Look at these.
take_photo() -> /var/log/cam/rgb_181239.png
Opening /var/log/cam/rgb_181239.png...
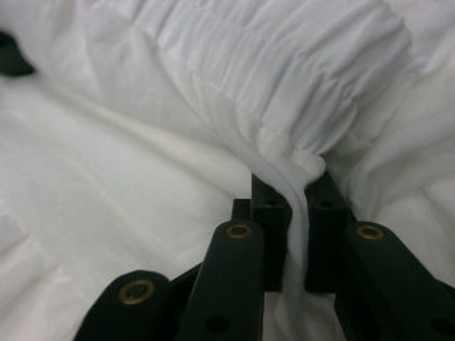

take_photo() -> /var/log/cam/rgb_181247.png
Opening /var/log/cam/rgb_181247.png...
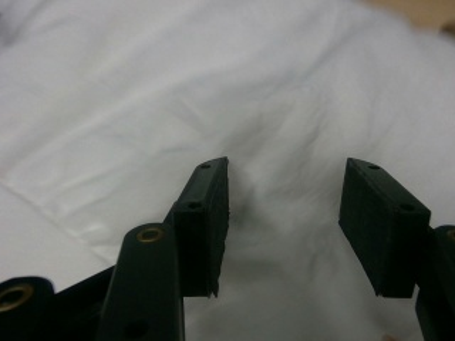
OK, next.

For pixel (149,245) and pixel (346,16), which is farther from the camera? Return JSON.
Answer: {"value": "pixel (346,16)"}
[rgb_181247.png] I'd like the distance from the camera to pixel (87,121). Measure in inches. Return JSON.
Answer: {"value_in": 6.8}
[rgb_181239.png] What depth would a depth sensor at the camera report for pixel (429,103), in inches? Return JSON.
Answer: {"value_in": 4.8}
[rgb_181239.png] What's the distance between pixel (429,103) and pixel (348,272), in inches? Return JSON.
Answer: {"value_in": 3.7}
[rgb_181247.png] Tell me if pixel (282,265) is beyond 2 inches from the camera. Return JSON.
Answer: {"value": true}
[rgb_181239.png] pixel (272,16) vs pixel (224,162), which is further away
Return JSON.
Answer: {"value": "pixel (224,162)"}
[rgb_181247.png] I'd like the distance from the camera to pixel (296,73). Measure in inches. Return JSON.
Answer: {"value_in": 6.8}
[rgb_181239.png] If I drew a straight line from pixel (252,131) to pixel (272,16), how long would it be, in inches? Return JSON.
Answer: {"value_in": 1.5}
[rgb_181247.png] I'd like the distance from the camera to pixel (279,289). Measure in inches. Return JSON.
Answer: {"value_in": 4.8}
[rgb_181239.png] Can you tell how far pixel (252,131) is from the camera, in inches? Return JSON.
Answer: {"value_in": 4.2}
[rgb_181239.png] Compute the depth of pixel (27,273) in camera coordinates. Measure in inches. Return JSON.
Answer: {"value_in": 4.9}
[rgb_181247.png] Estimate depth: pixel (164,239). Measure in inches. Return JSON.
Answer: {"value_in": 2.8}
